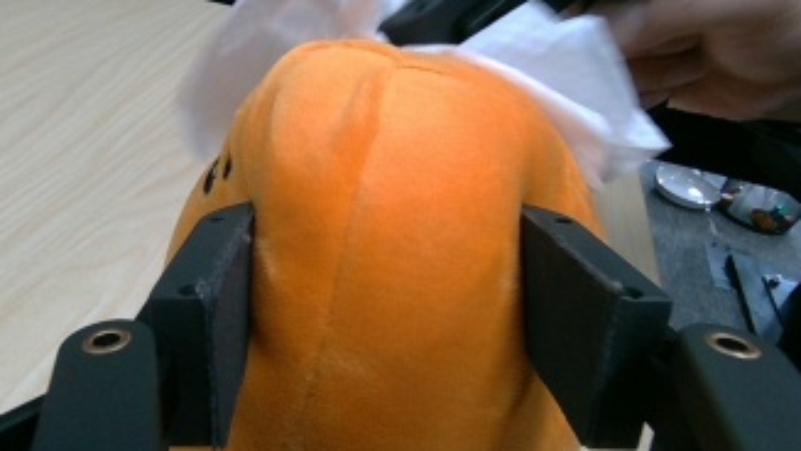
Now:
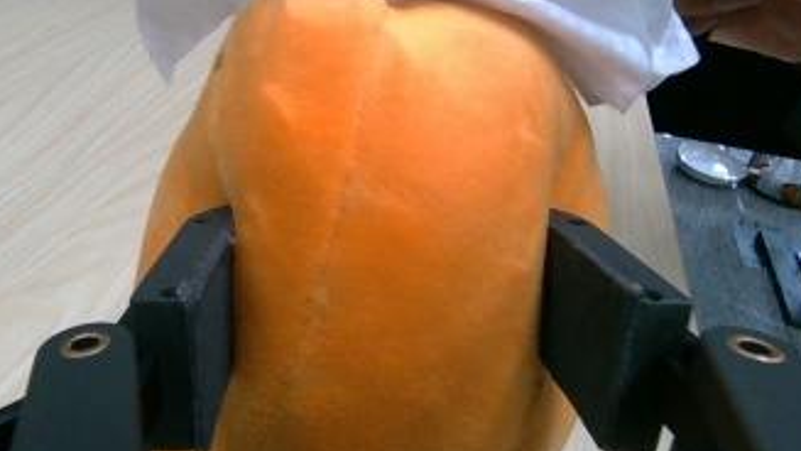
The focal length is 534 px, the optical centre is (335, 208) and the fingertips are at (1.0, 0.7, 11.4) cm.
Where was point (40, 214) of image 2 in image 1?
[72, 204]
